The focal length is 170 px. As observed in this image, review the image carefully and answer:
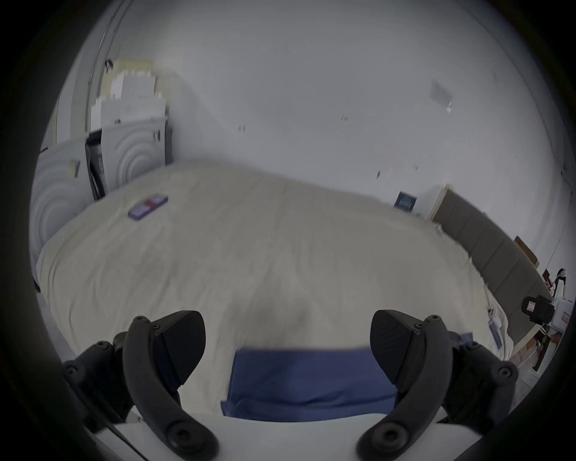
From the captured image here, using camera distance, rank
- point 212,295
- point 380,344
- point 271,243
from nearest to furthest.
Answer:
point 380,344, point 212,295, point 271,243

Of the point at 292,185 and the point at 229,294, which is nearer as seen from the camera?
the point at 229,294

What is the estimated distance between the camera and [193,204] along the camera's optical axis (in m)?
0.565

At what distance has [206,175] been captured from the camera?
2.728 ft

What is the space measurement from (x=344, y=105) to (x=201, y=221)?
1.032 m

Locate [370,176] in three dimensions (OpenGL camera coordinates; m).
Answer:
(0.567, 0.378, -1.056)

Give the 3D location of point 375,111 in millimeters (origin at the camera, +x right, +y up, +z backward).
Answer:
(550, 761, -815)

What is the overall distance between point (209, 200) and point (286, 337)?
54.7cm

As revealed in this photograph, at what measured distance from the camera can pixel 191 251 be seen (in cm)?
38.8

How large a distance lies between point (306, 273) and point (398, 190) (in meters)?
1.095

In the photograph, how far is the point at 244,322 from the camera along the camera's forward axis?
0.283 metres

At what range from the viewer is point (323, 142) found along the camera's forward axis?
984 mm

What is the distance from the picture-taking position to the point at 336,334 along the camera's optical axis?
0.295m

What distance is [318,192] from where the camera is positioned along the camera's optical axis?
3.049 feet

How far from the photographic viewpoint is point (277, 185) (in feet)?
2.942

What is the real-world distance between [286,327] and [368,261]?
0.345m

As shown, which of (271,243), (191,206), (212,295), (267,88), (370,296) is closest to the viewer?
(212,295)

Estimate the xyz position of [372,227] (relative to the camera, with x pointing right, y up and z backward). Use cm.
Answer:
(37.4, 1.8, -69.9)

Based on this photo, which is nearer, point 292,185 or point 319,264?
point 319,264

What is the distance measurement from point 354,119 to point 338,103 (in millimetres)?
144

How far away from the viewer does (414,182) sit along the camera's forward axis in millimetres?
1018

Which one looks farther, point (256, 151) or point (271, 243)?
point (256, 151)

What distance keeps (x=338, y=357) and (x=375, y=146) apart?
1160mm
